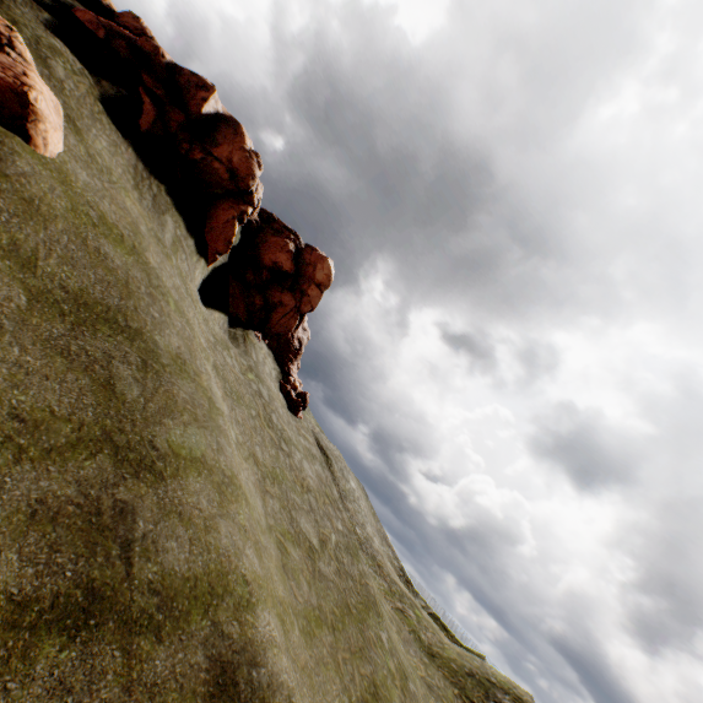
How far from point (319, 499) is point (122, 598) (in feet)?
55.1

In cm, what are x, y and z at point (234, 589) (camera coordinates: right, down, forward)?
(-297, 601, 998)

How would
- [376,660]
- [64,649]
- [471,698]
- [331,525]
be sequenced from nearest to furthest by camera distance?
[64,649] → [376,660] → [331,525] → [471,698]

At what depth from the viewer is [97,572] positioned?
23.8 ft

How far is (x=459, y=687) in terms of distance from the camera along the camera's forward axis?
103 ft

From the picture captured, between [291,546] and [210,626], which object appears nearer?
[210,626]

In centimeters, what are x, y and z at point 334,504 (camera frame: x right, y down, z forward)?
(-115, 984, 2524)

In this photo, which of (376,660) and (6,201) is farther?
(376,660)

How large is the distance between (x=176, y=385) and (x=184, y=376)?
0.82 metres

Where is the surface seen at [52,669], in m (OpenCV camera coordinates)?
(-4.57, 4.83, 6.05)

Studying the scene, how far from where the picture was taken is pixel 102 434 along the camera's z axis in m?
8.89

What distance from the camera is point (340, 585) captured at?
64.7 feet

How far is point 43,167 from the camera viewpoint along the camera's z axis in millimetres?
10121

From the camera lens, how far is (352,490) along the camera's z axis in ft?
172

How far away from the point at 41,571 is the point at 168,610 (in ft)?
8.61

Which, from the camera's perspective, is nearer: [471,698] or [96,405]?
[96,405]

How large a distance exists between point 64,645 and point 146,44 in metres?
22.6

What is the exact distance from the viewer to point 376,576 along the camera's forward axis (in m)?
37.9

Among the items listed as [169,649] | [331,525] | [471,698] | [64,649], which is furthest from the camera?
[471,698]

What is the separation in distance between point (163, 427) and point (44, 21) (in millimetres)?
15467

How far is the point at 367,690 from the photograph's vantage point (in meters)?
16.4

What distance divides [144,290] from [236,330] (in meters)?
12.0

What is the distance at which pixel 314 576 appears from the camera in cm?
1783
